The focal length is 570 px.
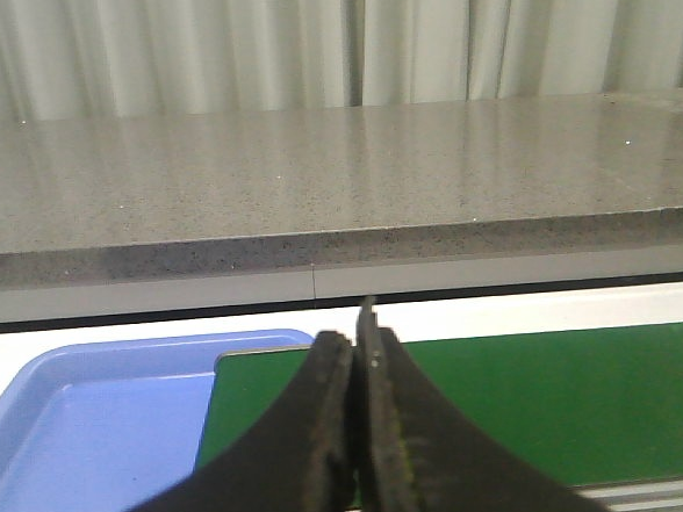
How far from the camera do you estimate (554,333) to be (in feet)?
1.49

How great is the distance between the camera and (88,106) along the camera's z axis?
118.3cm

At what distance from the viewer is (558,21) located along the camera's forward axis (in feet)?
3.85

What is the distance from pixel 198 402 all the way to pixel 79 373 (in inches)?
4.70

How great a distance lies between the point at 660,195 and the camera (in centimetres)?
62.4

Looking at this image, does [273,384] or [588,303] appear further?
[588,303]

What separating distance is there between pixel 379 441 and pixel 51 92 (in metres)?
1.25

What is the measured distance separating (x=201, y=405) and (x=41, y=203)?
0.38 meters

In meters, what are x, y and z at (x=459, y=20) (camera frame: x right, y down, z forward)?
(0.234, -0.467, 1.113)

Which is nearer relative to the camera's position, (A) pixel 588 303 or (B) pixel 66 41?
(A) pixel 588 303

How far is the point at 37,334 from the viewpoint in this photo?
2.041 ft

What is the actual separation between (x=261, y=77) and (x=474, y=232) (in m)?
0.71

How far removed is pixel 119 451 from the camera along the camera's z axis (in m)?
0.47

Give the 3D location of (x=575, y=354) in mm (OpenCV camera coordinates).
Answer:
(177, 74, 432)

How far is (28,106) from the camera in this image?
1.16 metres

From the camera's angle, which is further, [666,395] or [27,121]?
[27,121]

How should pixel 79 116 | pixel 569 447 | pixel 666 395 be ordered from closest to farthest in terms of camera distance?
pixel 569 447 → pixel 666 395 → pixel 79 116

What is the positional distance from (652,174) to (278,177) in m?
0.47

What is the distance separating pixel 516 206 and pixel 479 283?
9.6 centimetres

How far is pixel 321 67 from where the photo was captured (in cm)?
115.4

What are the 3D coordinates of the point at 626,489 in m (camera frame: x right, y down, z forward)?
(0.162, 0.132, 0.328)

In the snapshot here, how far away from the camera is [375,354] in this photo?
10.3 cm

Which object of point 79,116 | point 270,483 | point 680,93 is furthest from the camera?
point 79,116
